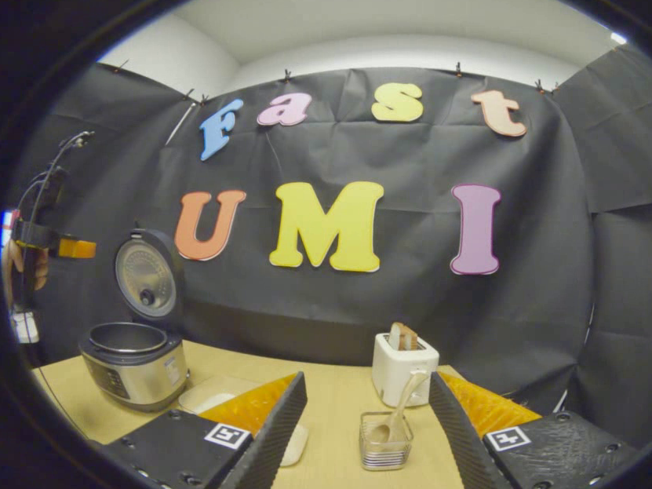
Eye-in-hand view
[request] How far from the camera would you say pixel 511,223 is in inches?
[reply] 24.2
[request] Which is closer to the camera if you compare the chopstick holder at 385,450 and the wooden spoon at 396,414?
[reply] chopstick holder
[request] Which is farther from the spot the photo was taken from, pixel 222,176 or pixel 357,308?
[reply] pixel 222,176
